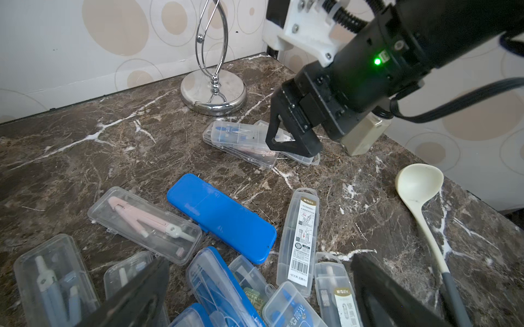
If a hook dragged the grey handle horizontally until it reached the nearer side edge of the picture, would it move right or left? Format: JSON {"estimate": "right"}
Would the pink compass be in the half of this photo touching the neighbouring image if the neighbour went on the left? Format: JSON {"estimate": "yes"}
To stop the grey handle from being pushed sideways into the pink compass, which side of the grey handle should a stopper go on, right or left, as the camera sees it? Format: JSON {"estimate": "left"}
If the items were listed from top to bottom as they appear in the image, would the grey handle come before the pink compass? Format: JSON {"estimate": "no"}
